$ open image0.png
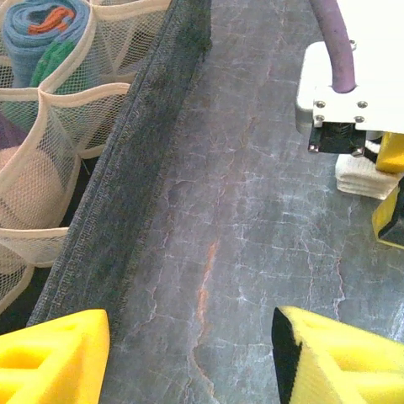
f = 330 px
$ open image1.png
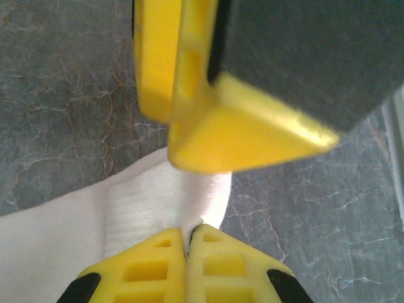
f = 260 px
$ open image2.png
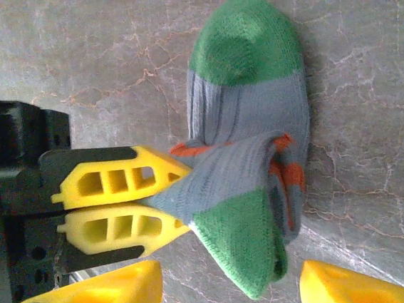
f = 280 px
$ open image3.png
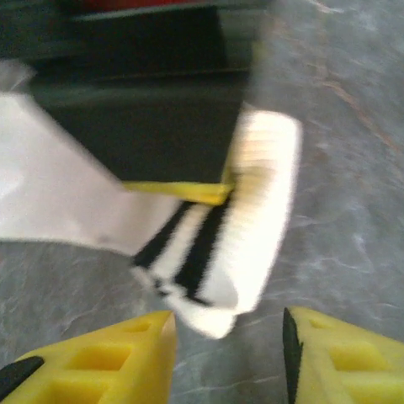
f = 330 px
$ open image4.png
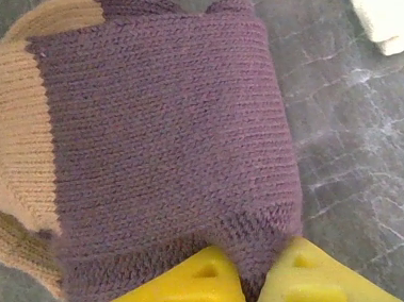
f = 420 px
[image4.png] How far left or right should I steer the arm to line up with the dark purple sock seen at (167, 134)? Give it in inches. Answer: 0.8 left
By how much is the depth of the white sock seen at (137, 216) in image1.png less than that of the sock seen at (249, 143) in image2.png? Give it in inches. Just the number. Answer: 0.8
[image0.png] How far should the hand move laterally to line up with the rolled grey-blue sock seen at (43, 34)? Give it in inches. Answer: 3.4 left
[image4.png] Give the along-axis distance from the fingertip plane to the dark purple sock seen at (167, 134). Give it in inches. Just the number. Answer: 0.4
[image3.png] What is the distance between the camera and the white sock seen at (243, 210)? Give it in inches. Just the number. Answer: 4.5
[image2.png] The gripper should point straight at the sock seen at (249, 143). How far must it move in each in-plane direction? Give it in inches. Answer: 0.3 right / 1.1 up
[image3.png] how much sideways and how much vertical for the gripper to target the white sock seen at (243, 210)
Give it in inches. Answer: 0.2 right / 0.8 up
